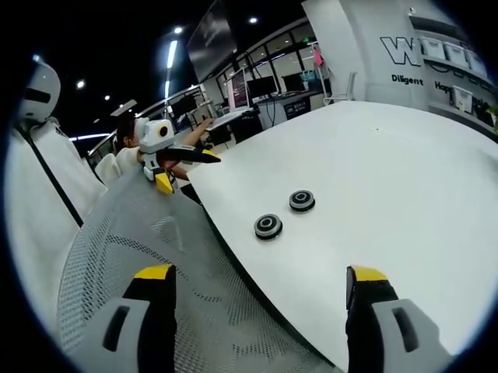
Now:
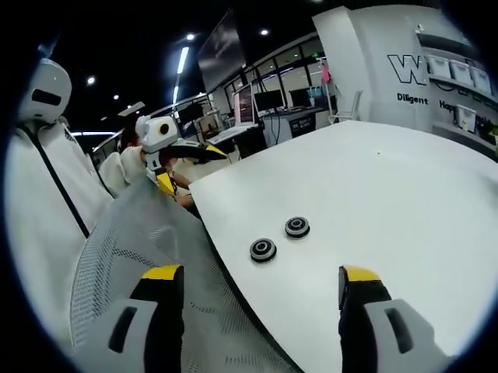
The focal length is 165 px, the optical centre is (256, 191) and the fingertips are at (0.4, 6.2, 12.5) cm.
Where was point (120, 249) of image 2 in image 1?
[115, 235]
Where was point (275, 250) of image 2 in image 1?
[280, 226]
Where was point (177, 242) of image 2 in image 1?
[179, 232]
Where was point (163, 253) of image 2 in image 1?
[163, 242]
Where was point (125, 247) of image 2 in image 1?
[121, 234]
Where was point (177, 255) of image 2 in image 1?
[178, 244]
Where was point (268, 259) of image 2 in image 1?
[274, 236]
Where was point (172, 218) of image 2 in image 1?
[172, 208]
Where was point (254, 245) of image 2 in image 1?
[258, 221]
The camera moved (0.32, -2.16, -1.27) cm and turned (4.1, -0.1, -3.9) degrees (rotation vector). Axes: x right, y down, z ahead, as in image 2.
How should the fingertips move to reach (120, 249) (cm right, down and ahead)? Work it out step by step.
Match in image 1: (115, 235)
Lens distortion: too large to triangulate
Estimated depth ≈ 15.1 cm
Right of the camera ≈ -17.8 cm
Down from the camera ≈ 7.6 cm
From the fingertips = (right, down, depth) - fingertips = (-17.8, 7.6, 15.1) - (0.4, 6.2, 12.5) = (-18.2, 1.4, 2.6) cm
Would the fingertips close on that exact spot? no
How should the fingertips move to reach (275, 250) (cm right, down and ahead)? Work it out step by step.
Match in image 1: (280, 226)
Lens distortion: too large to triangulate
Estimated depth ≈ 25.0 cm
Right of the camera ≈ 3.0 cm
Down from the camera ≈ 9.4 cm
From the fingertips = (right, down, depth) - fingertips = (3.0, 9.4, 25.0) - (0.4, 6.2, 12.5) = (2.6, 3.2, 12.5) cm
Would the fingertips close on that exact spot? no
